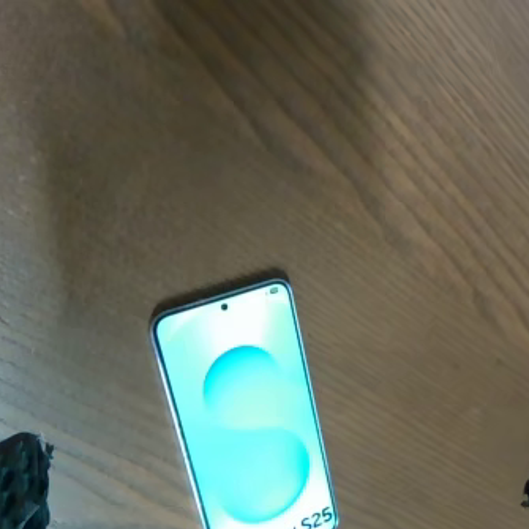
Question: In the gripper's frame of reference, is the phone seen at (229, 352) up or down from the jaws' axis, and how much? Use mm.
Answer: 63mm down

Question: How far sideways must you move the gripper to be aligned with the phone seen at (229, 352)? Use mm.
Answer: 27mm to the left

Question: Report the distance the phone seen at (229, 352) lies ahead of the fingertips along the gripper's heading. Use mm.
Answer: 133mm

